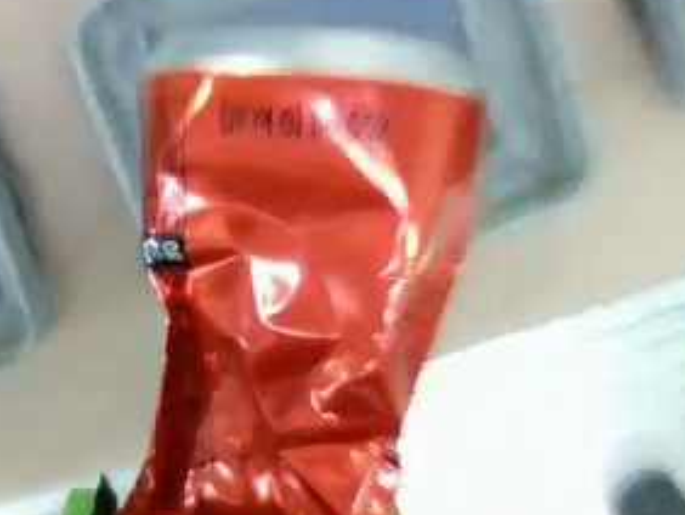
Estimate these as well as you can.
- How far is it from pixel x=35, y=20 over to pixel x=506, y=304 in mm? Digits only.
= 389
- what is the distance from camera to pixel x=506, y=304 minus the distance to pixel x=32, y=47
Give it in mm. Digits only.
= 88
- What's the camera's distance to pixel x=144, y=304 in mm? Digits only.
= 615
- Give me the range from the camera to pixel x=489, y=178. Give it in mm. Digits only.
= 611
- Say the depth of pixel x=149, y=343. Give it in mm. Digits only.
= 622
- Find the depth of pixel x=61, y=176. Give it in mm. Digits only.
= 584
- I'd like to know the distance between pixel x=149, y=343 and pixel x=32, y=47. Give it in mm. Digits only.
= 226
